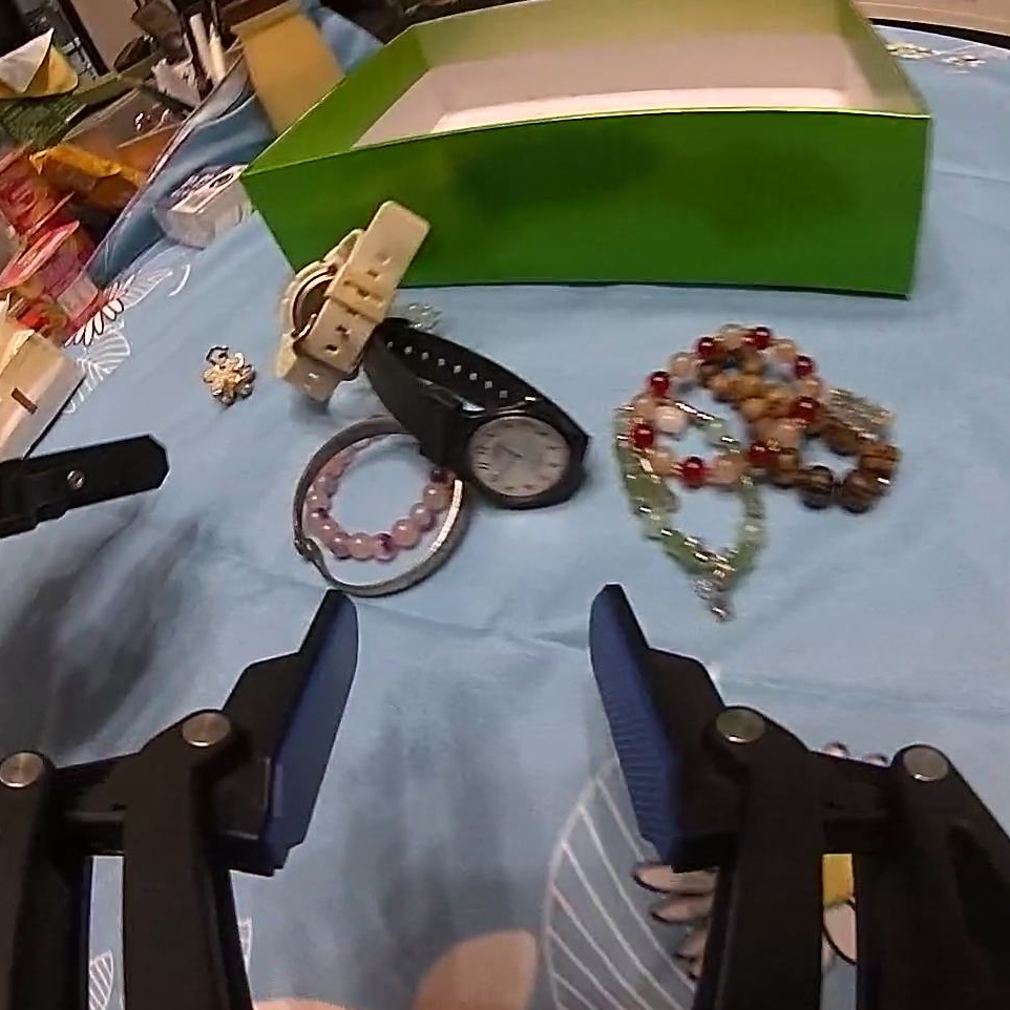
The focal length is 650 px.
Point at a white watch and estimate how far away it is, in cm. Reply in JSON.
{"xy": [344, 314], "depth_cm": 21.1}
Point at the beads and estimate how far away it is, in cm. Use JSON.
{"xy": [770, 419], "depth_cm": 17.2}
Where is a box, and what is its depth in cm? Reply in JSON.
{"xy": [591, 209], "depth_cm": 21.9}
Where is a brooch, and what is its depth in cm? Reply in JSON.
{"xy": [229, 377], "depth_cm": 26.7}
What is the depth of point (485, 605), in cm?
17.3
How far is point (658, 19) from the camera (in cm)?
31.1
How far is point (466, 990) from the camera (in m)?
0.107
